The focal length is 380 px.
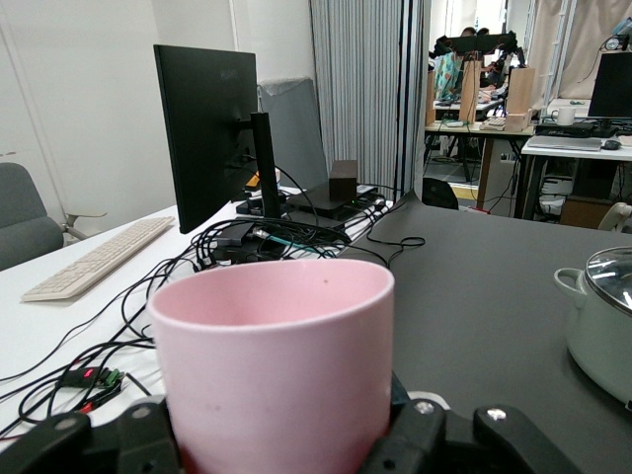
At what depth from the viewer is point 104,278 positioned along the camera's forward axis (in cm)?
87.4

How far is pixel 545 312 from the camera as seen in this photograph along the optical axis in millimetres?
678

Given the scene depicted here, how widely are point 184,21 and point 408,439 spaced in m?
2.576

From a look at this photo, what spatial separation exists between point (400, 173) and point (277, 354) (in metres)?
1.201

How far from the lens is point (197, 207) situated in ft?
2.428

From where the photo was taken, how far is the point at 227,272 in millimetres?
151

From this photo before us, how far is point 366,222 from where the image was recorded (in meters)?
1.099

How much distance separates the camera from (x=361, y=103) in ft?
7.702

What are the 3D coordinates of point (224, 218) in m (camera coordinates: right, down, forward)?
(-0.291, -0.069, 1.180)

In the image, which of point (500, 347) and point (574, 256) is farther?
point (574, 256)

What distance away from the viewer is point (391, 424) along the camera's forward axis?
11.8 centimetres

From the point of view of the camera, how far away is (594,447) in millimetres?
441

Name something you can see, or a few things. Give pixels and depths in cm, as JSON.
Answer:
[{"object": "pink cup", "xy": [275, 373], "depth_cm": 9.2}]

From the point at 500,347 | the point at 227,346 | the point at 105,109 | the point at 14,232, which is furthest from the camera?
the point at 105,109

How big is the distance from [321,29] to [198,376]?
8.555ft

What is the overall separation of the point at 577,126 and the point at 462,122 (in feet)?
2.253

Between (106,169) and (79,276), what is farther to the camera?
(106,169)

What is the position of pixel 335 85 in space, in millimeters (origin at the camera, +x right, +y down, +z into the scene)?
(102, -982, 2407)
